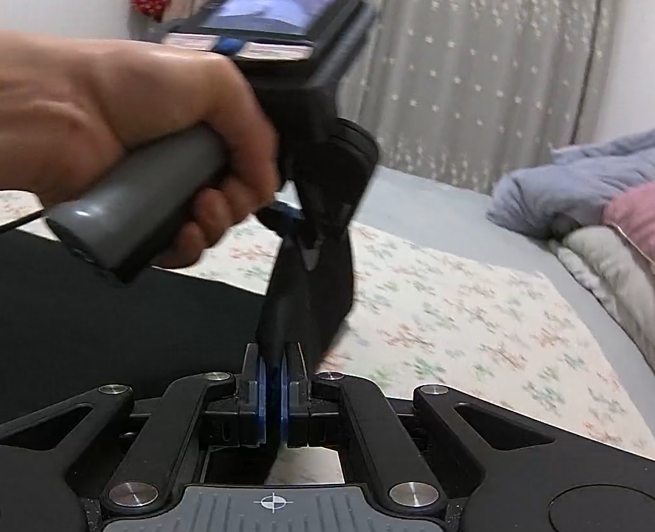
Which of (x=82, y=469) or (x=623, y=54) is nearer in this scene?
(x=82, y=469)

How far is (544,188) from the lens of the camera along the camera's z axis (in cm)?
97.4

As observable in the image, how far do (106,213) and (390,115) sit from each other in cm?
225.8

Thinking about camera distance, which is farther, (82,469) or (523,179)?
(523,179)

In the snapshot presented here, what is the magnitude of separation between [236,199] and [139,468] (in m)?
0.13

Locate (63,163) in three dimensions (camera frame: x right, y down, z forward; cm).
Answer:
(-8.1, -3.1, 13.0)

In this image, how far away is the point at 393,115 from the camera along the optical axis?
223.9cm

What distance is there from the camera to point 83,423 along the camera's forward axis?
0.07m

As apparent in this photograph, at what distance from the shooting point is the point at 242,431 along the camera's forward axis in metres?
0.09

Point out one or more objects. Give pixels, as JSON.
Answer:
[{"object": "pants", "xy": [70, 328]}]

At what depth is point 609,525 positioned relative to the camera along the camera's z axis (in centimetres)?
4.9

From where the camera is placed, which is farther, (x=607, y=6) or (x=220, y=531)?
(x=607, y=6)

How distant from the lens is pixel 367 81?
222.2 cm

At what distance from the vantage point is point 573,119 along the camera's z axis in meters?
2.24

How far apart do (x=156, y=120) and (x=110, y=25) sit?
252.4cm

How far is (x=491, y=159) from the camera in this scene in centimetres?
226.2

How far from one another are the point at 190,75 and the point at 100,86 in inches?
1.18

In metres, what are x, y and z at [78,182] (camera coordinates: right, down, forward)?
(-0.078, -0.026, 0.135)
